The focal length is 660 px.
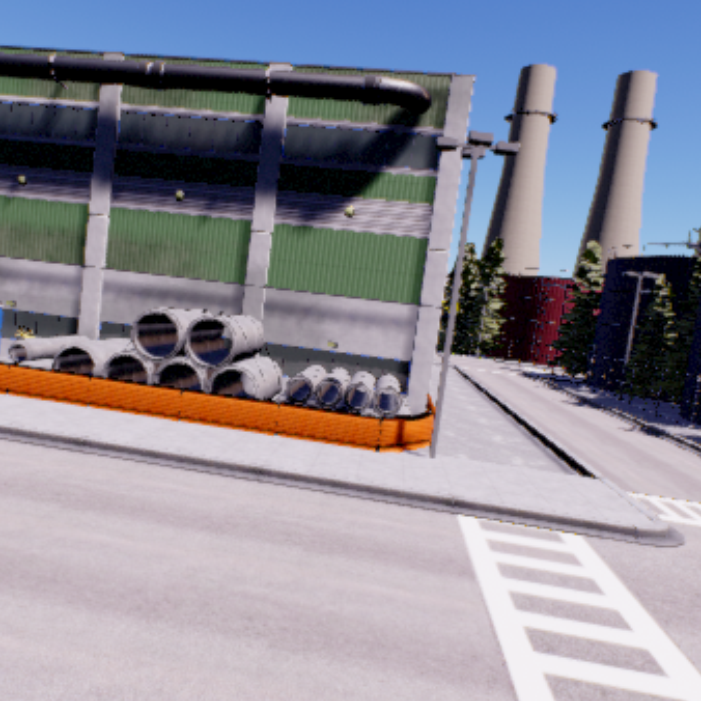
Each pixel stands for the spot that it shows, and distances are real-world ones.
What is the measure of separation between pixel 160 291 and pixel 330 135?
1067cm

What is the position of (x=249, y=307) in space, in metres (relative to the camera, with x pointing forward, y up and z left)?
(30.55, 1.99, 4.79)

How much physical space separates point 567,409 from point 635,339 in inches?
842

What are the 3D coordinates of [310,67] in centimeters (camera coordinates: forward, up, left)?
(2994, 1268, 195)

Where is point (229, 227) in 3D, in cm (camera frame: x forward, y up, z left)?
(3062, 577, 577)

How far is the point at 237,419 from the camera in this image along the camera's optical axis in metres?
21.6

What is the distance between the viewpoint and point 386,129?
30012 mm

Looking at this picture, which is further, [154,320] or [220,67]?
[220,67]

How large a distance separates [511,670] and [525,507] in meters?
8.09

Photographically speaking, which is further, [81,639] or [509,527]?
[509,527]

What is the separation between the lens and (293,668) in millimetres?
8433

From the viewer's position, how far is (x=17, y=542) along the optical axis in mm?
10813

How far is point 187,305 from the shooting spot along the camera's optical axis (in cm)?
3092

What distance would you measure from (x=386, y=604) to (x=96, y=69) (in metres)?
27.3

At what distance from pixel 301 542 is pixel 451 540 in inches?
138

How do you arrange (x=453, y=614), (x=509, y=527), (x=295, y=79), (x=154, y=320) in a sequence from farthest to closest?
(x=295, y=79), (x=154, y=320), (x=509, y=527), (x=453, y=614)

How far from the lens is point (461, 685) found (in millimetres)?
8768

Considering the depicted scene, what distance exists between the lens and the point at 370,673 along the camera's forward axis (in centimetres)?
867

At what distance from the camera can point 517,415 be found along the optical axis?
35637mm

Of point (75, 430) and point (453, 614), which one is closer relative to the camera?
point (453, 614)

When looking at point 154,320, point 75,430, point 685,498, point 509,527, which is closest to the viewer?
point 509,527

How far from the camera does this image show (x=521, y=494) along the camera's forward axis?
18519 mm

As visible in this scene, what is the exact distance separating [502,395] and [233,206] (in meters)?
25.7
